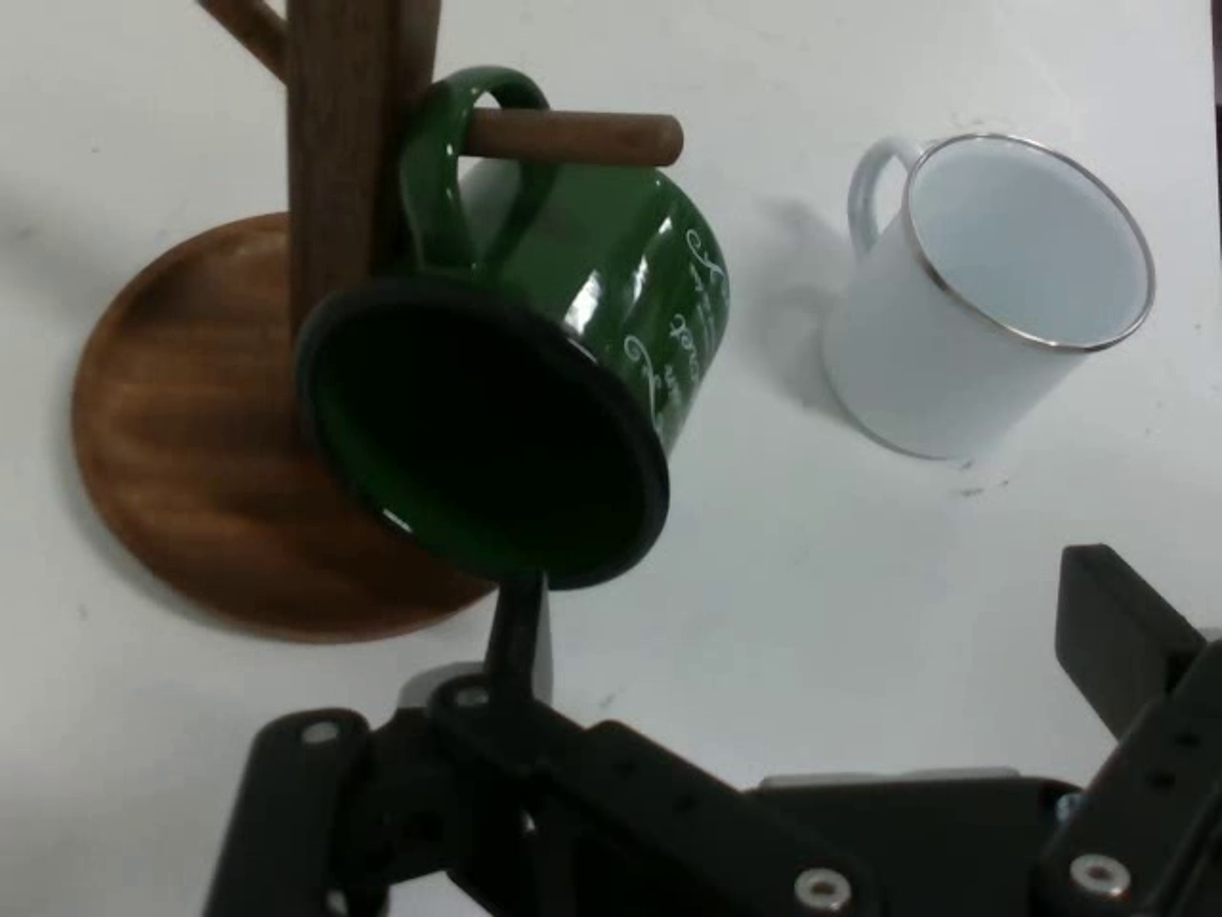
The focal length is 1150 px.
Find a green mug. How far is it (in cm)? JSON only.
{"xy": [499, 392], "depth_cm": 29.2}
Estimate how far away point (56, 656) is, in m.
0.301
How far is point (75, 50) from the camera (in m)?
0.392
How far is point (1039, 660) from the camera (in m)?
0.382
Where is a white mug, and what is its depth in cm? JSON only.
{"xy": [1012, 268], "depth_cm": 40.1}
